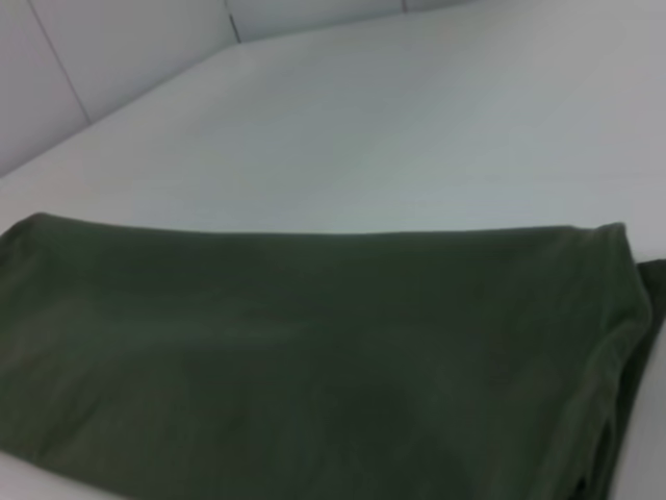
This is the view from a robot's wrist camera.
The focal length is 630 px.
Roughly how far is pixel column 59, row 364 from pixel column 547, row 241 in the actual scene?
309 mm.

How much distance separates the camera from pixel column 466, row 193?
457 mm.

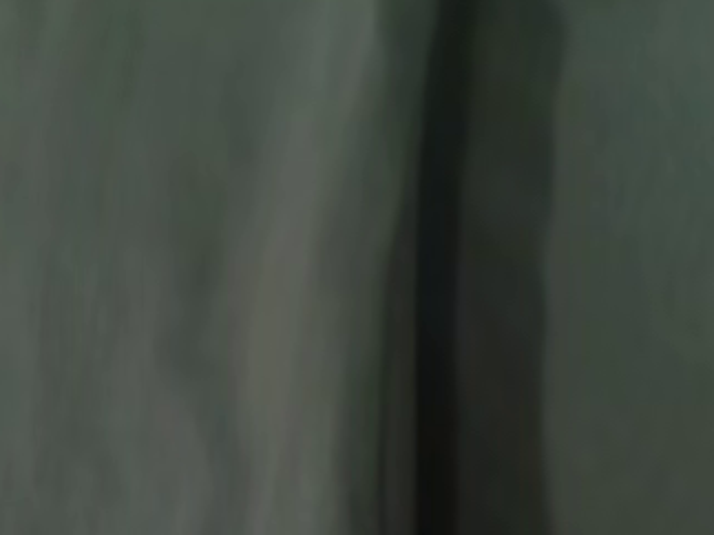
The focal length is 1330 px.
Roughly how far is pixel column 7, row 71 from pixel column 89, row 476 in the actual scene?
83 mm.

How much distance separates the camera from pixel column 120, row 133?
254 mm.

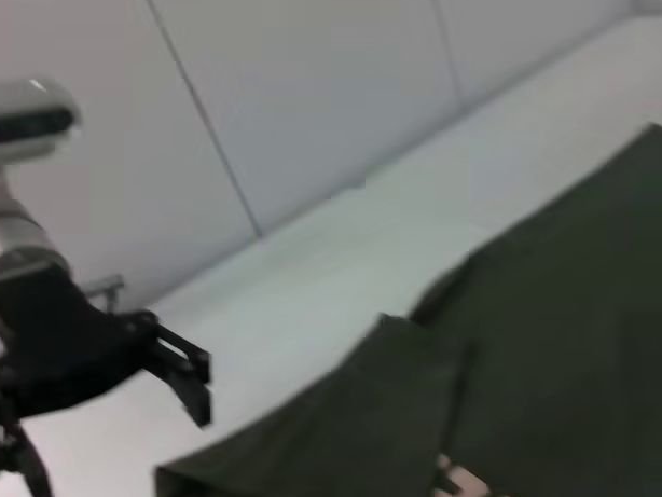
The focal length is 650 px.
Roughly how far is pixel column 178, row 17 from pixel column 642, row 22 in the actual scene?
768 mm.

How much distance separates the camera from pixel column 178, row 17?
797 mm.

